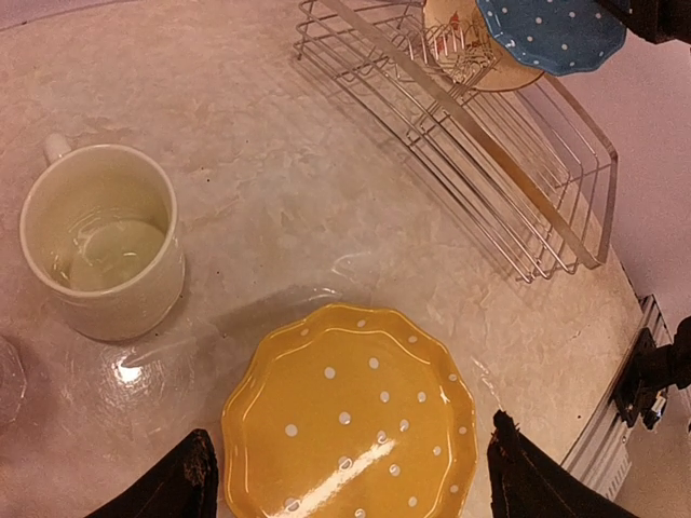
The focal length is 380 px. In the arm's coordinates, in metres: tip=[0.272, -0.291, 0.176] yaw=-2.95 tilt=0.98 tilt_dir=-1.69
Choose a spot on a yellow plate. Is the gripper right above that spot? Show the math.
Yellow plate: at (349, 418)
Where the gripper would land: (256, 438)
Gap right in the picture ~ 0.063 m
Gap up in the picture ~ 0.015 m
Picture right, in the arm's axes = (cos(yaw), sin(yaw)) = (cos(-2.95), sin(-2.95)) = (-0.982, -0.190)
Picture up, in the arm's axes = (-sin(yaw), cos(yaw)) = (0.190, -0.982)
Move = gap right * picture right + gap up * picture up = 0.063 * (-0.982, -0.190) + 0.015 * (0.190, -0.982) = (-0.059, -0.027) m
Goal = tip + move = (0.272, -0.291) + (-0.059, -0.027) = (0.213, -0.318) m
Length of the move = sqrt((-0.059)**2 + (-0.027)**2) = 0.065 m
Lined up (within 0.02 m)? 0.065 >= 0.02, so no
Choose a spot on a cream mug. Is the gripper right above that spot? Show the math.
Cream mug: at (99, 213)
Where the gripper would land: (256, 438)
Gap right in the picture ~ -0.121 m
Gap up in the picture ~ 0.133 m
Picture right, in the arm's axes = (cos(yaw), sin(yaw)) = (cos(-2.95), sin(-2.95)) = (-0.982, -0.190)
Picture up, in the arm's axes = (-sin(yaw), cos(yaw)) = (0.190, -0.982)
Move = gap right * picture right + gap up * picture up = -0.121 * (-0.982, -0.190) + 0.133 * (0.190, -0.982) = (0.144, -0.108) m
Goal = tip + move = (0.272, -0.291) + (0.144, -0.108) = (0.416, -0.399) m
Length of the move = sqrt(0.144**2 + (-0.108)**2) = 0.180 m
Lined up (within 0.02 m)? 0.180 >= 0.02, so no
